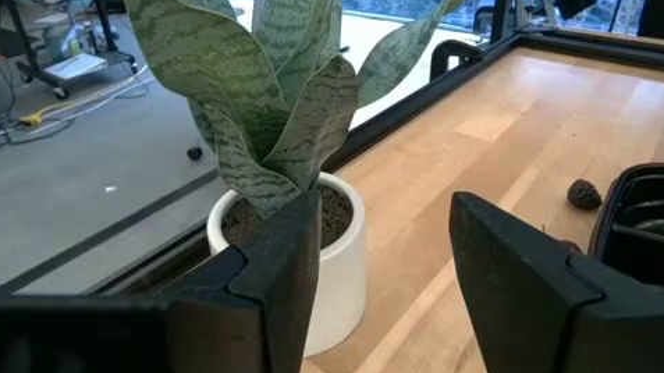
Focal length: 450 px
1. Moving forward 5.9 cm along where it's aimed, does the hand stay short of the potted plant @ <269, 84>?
yep
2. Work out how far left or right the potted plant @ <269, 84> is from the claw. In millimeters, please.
left: 43 mm
